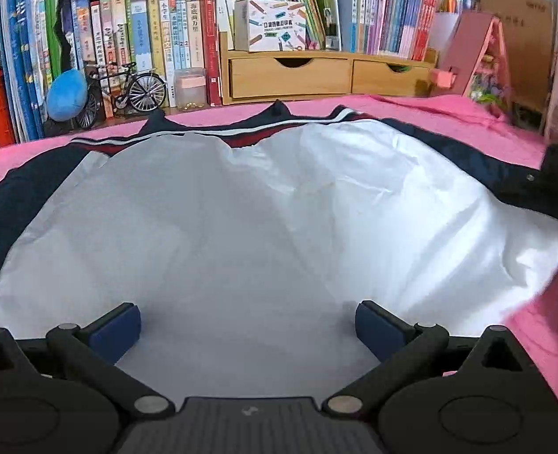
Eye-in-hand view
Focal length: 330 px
<question>What's the range from the camera to the spot at pixel (408, 64), in inches?</question>
<answer>24.0</answer>
<question>Which of the spot at pixel (37, 112) or the spot at pixel (228, 88) is the shorter distance from the camera?</question>
<answer>spot at pixel (37, 112)</answer>
<question>Straight-line distance, the spot at pixel (164, 1) to the spot at pixel (37, 112), in inches?</question>
<answer>10.7</answer>
<question>Estimate, in the real 3D scene, the distance from the spot at pixel (103, 43) to the spot at pixel (284, 414). (in inches)</question>
<answer>22.1</answer>
<question>What depth would a depth sensor at the camera report for the spot at pixel (284, 414), in inches?</question>
<answer>2.3</answer>
<question>Please tell me whether the spot at pixel (103, 43) or the spot at pixel (306, 4) is farther from the camera.</question>
<answer>spot at pixel (306, 4)</answer>
<question>Give the depth of the spot at pixel (164, 1) relative to the camera. (in inches)</question>
<answer>16.7</answer>
<question>Please give distance of the spot at pixel (306, 4) from the spot at pixel (228, 88). (in inches)</question>
<answer>9.8</answer>
